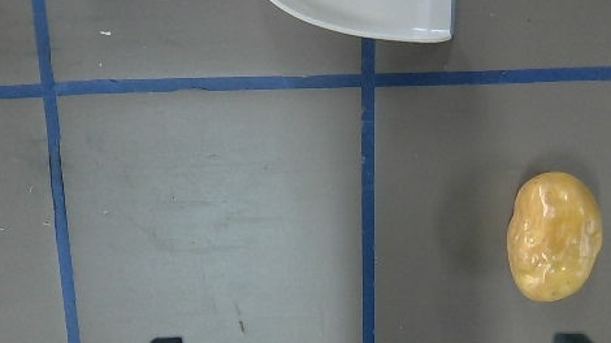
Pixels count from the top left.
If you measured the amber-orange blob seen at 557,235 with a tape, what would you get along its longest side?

9.2 centimeters

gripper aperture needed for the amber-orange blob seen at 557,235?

6.5 centimeters

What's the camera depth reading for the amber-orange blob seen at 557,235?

42.2 centimeters

